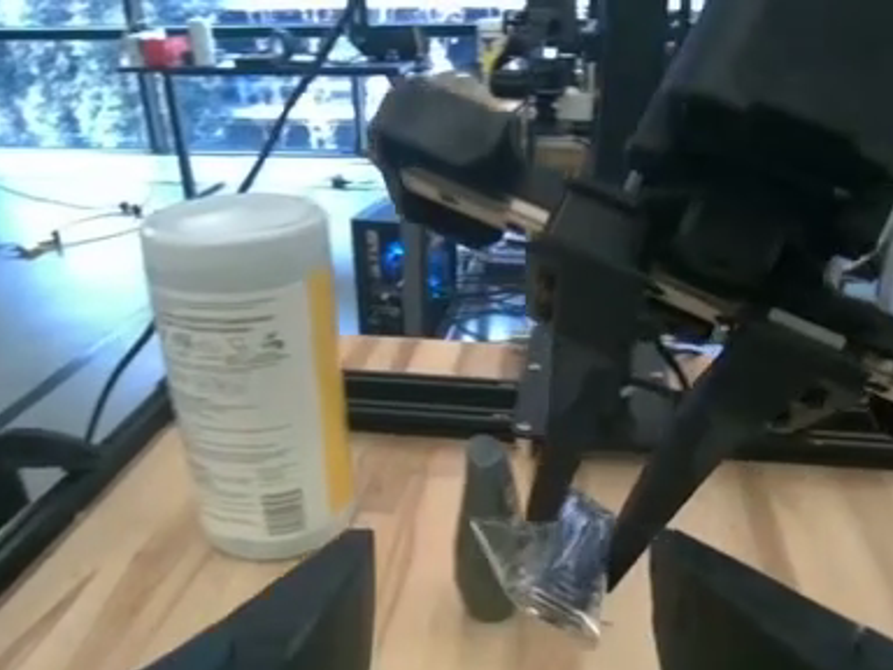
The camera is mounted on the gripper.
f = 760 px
Query: Euclidean distance, fingertips → the dark small bottle seen at column 489, row 489 (meters)?
Result: ~0.290 m.
